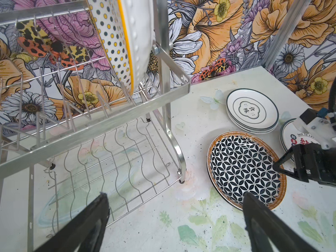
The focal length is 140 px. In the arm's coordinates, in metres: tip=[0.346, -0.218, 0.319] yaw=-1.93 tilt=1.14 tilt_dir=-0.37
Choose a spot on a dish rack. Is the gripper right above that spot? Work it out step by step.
Dish rack: at (101, 133)
Where the gripper would land: (173, 232)
Offset right in the picture ≈ -0.053 m
Offset up in the picture ≈ 0.040 m
Picture right, in the arm's axes = (cos(yaw), sin(yaw)) = (cos(-1.93), sin(-1.93)) = (-0.352, -0.936)
Picture up, in the arm's axes = (-sin(yaw), cos(yaw)) = (0.936, -0.352)
Move = offset right * picture right + offset up * picture up = -0.053 * (-0.352, -0.936) + 0.040 * (0.936, -0.352) = (0.056, 0.036) m
Target = tip + move = (0.346, -0.218) + (0.056, 0.036) = (0.402, -0.182) m
Distance to move = sqrt(0.056^2 + 0.036^2) = 0.067 m
Lined up (within 0.02 m)? 0.067 >= 0.02, so no
